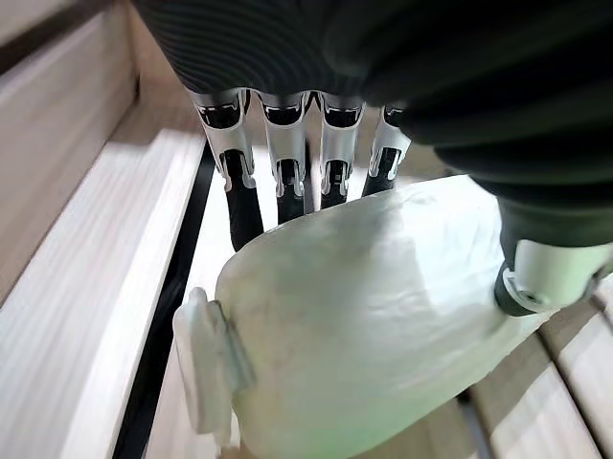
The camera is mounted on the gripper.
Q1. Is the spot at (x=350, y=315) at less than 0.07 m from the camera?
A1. nope

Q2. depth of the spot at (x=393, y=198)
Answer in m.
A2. The spot at (x=393, y=198) sits about 0.120 m away.

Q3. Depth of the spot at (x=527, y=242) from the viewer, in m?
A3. 0.087 m from the camera.

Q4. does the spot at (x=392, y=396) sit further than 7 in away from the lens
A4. nope

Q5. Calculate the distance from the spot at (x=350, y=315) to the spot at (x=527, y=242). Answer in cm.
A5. It comes to 5.7 cm.

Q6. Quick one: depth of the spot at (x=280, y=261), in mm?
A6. 105 mm from the camera.

